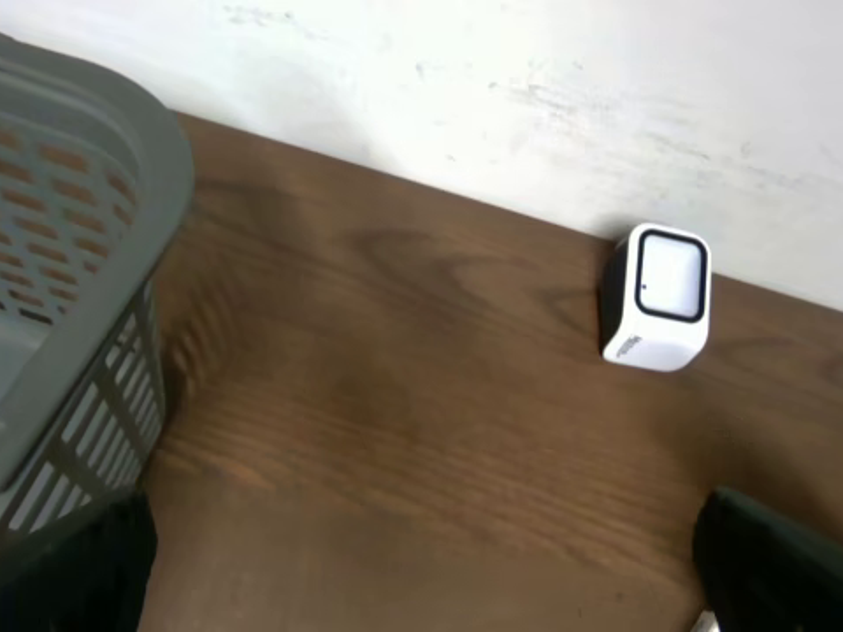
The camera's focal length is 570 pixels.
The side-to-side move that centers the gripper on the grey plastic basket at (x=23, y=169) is 22.8 cm left.
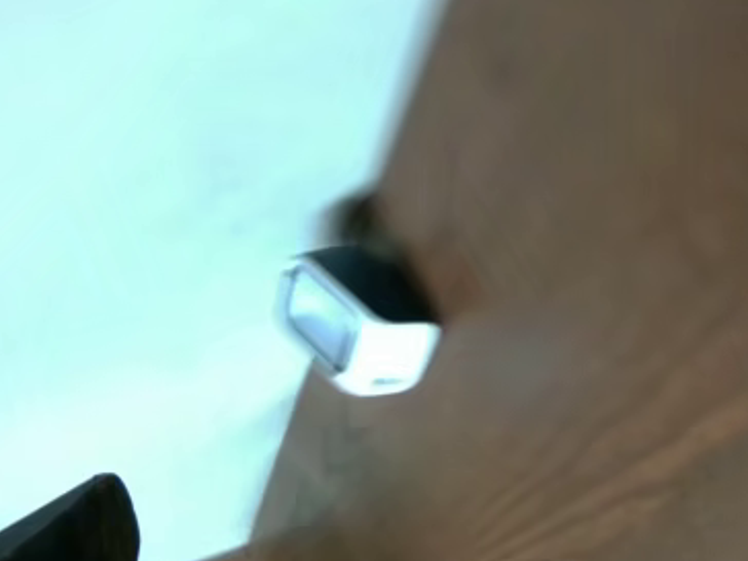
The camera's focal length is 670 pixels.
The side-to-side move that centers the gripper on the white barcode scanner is 7.6 cm left.
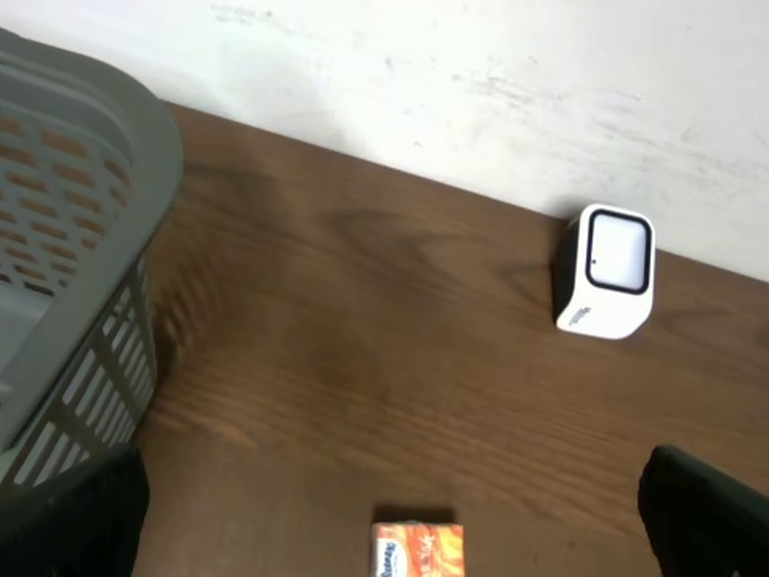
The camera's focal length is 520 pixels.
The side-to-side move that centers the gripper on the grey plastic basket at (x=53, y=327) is 13.9 cm left.
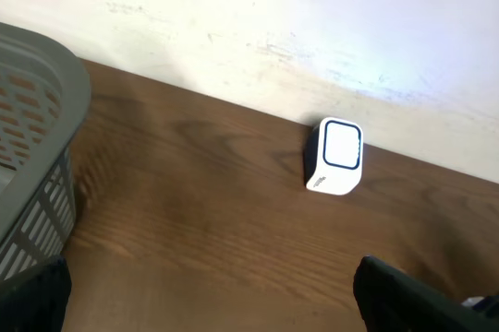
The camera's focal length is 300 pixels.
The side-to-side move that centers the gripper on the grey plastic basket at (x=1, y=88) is 22.8 cm left.
